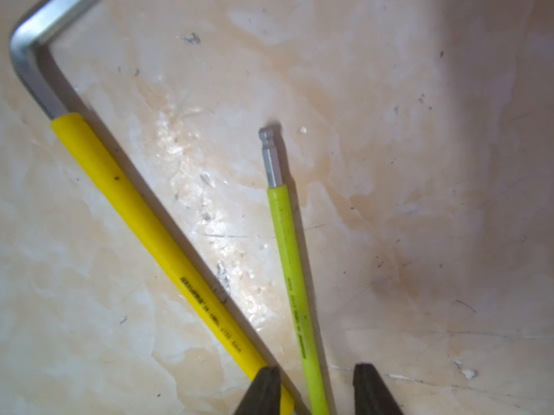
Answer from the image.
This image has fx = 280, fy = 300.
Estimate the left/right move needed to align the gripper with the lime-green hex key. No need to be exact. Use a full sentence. Measured sideways from the fingers, the position of the lime-green hex key is 13 mm to the left.
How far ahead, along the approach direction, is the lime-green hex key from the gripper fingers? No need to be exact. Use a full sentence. The gripper's remaining advance to be level with the lime-green hex key is 34 mm.
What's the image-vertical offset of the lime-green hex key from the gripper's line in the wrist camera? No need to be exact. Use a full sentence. In the eye-in-hand camera, the up/down gap between the gripper's aim and the lime-green hex key is 54 mm up.
